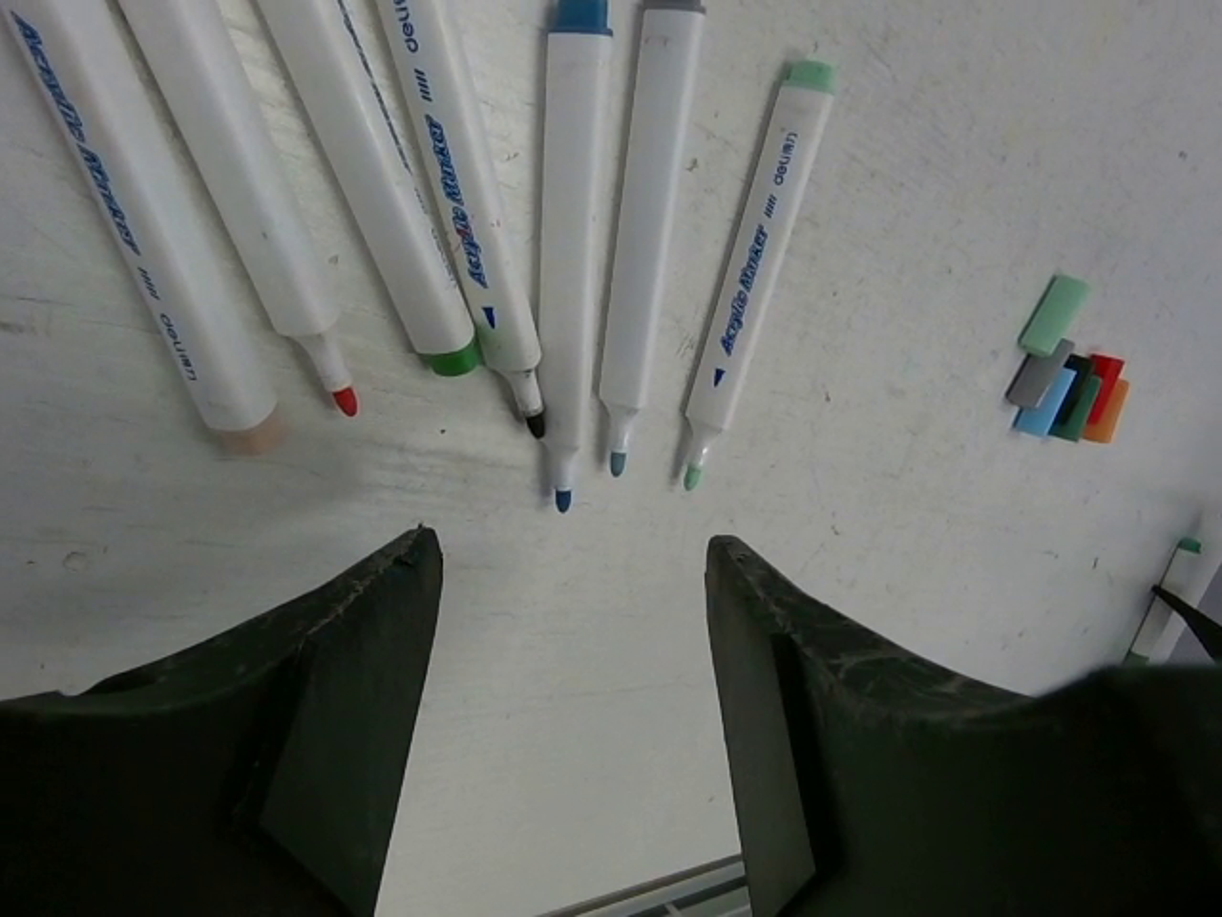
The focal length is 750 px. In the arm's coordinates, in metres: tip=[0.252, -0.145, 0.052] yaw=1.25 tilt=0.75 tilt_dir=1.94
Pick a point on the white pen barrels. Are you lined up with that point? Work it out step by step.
White pen barrels: pixel (758, 268)
Spot straight below the gripper: (477, 478)
Offset right in the image ~ 0.076 m
Offset up in the image ~ 0.043 m
Image right, in the arm's axes = (cos(yaw), sin(yaw)) = (cos(1.25), sin(1.25)) = (0.315, 0.949)
Image up, in the arm's axes = (-sin(yaw), cos(yaw)) = (-0.949, 0.315)
Move = offset right * image right + offset up * image up = 0.076 * (0.315, 0.949) + 0.043 * (-0.949, 0.315) = (-0.017, 0.086) m
Goal = tip + move = (0.252, -0.145) + (-0.017, 0.086) = (0.235, -0.059) m
Length of the move = sqrt((-0.017)**2 + 0.086**2) = 0.088 m
Lined up (within 0.02 m)? 0.088 >= 0.02, so no
